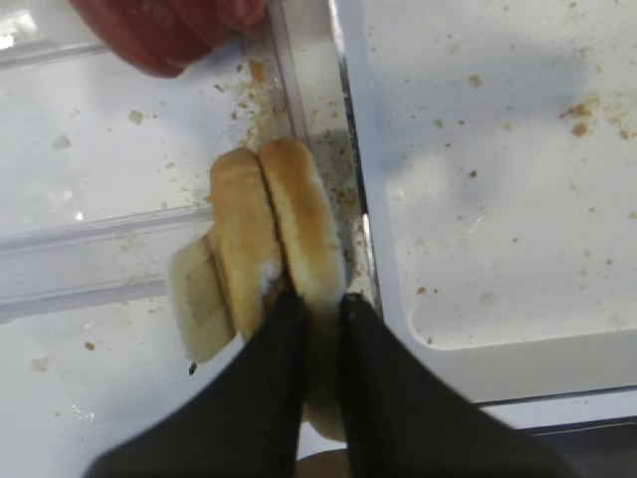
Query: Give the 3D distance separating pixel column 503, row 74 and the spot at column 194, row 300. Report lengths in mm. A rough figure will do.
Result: 131
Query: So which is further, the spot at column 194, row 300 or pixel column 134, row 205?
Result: pixel column 134, row 205
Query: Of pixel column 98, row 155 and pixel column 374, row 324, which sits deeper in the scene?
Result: pixel column 98, row 155
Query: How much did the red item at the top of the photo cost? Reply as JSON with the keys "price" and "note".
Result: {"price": null, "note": "The photo doesn't show what it cost, so I can't tell."}
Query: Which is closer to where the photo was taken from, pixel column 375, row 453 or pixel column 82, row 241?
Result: pixel column 375, row 453
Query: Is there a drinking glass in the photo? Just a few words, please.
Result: No, no drinking glass.
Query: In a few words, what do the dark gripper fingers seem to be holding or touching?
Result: Slices of bread, it seems.
